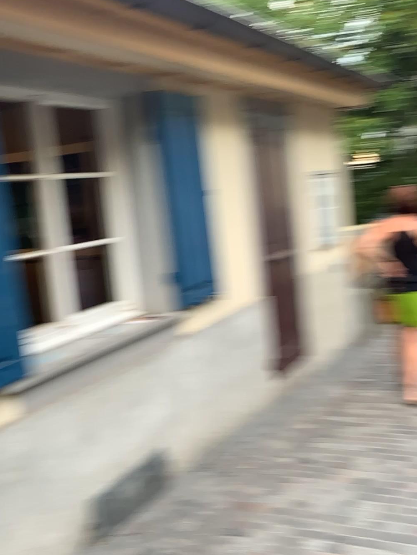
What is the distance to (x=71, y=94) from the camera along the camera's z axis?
3.37 meters

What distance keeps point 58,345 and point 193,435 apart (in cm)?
134

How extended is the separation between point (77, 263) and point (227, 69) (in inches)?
62.7

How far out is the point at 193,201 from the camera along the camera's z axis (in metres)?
4.19

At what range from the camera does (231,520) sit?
3.29 m

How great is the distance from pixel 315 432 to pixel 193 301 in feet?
4.23

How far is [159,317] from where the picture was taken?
3.88 metres

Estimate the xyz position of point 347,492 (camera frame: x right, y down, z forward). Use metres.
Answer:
(0.74, 1.14, 3.56)

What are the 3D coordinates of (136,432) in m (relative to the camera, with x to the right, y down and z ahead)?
(-0.38, 0.83, 3.57)

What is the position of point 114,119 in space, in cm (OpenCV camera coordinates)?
(-53, -89, 378)

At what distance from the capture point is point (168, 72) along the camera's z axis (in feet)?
12.8

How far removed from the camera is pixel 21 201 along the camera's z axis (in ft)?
10.8

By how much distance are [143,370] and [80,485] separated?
754mm

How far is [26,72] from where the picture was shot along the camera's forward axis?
116 inches

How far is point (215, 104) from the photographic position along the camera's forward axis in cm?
474

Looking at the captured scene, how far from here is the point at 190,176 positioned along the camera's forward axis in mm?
4187
